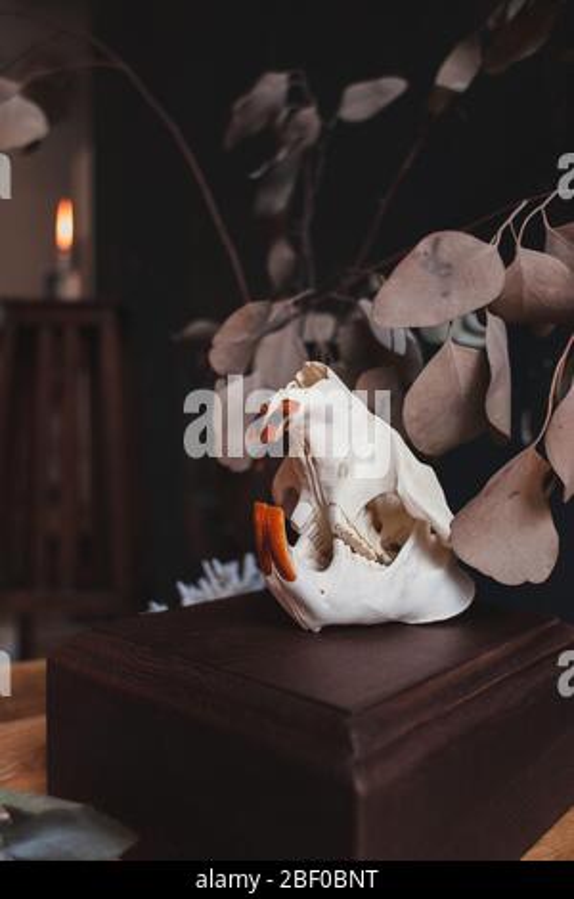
**Question:** For this image, determine the depth of the orange incisor tooth at (x=263, y=538). No need to be exact.
**Answer:** 589 mm

**Question:** How far does the animal skull at (x=353, y=515) lie from the point of view of this shot? No need to be exact.
**Answer:** 608 mm

**Question:** Quick sanity check: pixel (x=385, y=743) more than 1000 mm out from the camera? (Y/N)
**Answer:** N

**Question:** How far from the camera would you say the dried round leaf at (x=509, y=525) is? No need to be exact.
**Answer:** 550 mm

